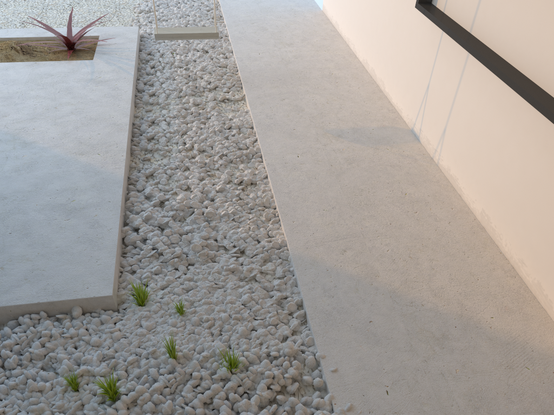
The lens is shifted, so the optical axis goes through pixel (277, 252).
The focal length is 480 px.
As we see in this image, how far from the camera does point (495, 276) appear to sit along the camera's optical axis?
2316mm

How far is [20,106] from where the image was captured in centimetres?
325

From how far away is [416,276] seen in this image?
90.4 inches

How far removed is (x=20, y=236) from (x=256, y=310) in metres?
1.21

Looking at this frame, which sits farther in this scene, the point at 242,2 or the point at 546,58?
the point at 242,2

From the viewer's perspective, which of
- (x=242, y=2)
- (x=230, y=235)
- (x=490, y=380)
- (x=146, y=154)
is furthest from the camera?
(x=242, y=2)

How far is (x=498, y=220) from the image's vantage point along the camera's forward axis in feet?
8.06

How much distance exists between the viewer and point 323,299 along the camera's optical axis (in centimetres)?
217

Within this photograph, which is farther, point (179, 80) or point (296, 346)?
point (179, 80)

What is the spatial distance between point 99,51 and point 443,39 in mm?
2752

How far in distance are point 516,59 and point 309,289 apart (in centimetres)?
142

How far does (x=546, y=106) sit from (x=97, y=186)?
2.20 meters

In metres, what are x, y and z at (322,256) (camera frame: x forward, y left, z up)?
(2.37, -0.23, -0.02)

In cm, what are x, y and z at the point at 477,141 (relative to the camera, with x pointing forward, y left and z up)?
(257, -108, 60)

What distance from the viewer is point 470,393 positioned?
1.85m

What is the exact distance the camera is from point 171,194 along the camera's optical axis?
9.09ft

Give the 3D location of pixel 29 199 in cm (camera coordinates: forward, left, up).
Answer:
(252, 131, 28)

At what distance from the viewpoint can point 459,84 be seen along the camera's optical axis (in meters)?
2.70

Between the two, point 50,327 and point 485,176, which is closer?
point 50,327

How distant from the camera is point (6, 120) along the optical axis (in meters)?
3.10

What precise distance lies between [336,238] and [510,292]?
0.86 metres

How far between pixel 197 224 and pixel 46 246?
74 cm

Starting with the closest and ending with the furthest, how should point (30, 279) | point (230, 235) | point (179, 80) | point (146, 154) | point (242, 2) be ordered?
point (30, 279) → point (230, 235) → point (146, 154) → point (179, 80) → point (242, 2)
